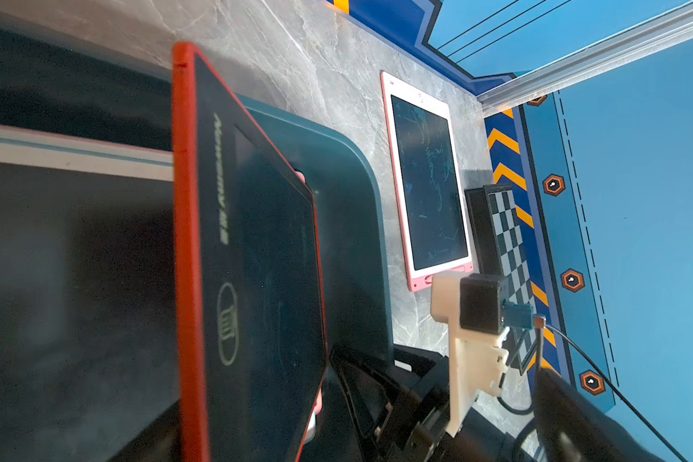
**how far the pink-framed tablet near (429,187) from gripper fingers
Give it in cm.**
From the fingertips, the distance to the pink-framed tablet near (429,187) comes to 40.1 centimetres.

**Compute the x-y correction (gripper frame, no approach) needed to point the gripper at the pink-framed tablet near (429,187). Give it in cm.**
In the end effector's frame, pointing the fingers straight at the pink-framed tablet near (429,187) calls for a shift of 7.2 centimetres right and 10.0 centimetres down.

